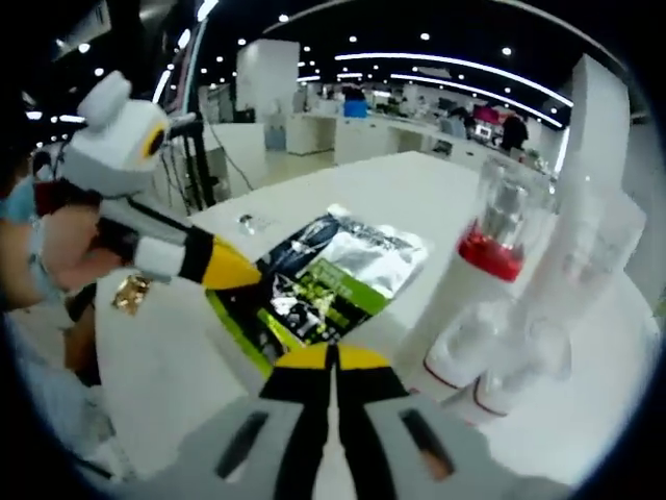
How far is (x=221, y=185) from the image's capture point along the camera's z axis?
1796 mm

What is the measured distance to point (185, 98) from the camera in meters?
0.29

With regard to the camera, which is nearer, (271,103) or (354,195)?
(354,195)

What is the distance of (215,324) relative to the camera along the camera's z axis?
18.7 centimetres

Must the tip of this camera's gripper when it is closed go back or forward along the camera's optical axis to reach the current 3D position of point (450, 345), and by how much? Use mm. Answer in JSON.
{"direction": "back", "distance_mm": 52}

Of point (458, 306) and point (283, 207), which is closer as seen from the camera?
point (458, 306)

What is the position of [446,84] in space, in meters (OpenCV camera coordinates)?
(2.738, -3.963, 3.630)

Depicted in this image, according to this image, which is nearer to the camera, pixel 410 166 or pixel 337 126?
pixel 410 166

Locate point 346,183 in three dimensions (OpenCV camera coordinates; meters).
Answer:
(0.028, -0.150, 0.489)

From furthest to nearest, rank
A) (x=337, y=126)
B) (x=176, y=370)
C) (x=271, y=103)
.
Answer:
1. (x=271, y=103)
2. (x=337, y=126)
3. (x=176, y=370)

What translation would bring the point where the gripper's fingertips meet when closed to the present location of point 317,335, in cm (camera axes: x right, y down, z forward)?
(-2.2, 0.3, 1.1)

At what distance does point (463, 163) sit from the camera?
1738 mm

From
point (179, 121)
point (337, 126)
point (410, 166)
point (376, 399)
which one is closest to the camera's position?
point (376, 399)

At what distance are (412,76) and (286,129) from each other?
12.221 ft

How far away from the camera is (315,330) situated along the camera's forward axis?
0.14 m

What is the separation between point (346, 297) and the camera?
152mm

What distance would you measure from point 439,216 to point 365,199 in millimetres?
154

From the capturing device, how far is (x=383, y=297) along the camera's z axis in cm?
14.6

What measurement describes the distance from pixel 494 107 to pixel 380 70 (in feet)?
9.95

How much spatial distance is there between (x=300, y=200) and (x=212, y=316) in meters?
0.28

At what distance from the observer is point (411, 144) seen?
2.67 m

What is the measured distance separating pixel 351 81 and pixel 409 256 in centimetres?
621.9

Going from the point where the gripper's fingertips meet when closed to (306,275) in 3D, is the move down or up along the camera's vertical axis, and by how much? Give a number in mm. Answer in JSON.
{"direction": "up", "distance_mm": 35}

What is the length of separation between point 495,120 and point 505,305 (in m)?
4.64

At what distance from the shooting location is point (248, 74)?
2.74 meters

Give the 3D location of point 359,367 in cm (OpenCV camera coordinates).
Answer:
(1.2, 5.3, 8.7)

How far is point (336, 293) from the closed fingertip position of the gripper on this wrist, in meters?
0.04
